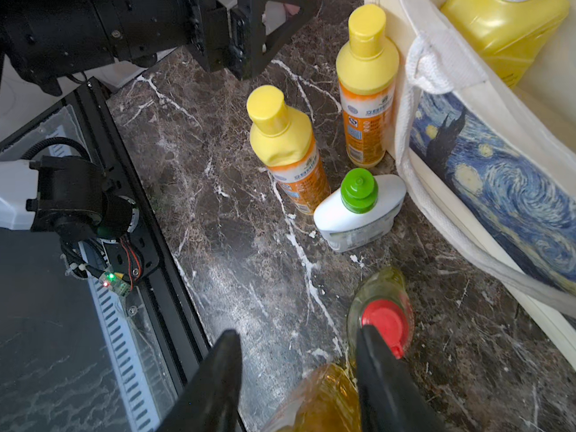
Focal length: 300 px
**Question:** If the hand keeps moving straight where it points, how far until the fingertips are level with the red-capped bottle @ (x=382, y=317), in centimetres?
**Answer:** 6.6

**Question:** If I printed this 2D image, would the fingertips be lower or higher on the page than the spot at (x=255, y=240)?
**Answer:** lower

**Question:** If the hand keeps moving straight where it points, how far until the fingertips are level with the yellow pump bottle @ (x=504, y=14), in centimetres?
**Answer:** 18.7

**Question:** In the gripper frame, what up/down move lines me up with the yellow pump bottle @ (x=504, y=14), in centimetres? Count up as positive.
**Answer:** 8.8

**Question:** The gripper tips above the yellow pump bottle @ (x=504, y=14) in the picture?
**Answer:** no

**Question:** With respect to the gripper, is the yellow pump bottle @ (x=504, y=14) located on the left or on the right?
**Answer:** right

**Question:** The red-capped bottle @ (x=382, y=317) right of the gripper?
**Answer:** yes

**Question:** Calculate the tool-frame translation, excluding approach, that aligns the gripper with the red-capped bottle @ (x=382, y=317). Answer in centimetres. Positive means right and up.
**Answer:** (5.2, -6.9)

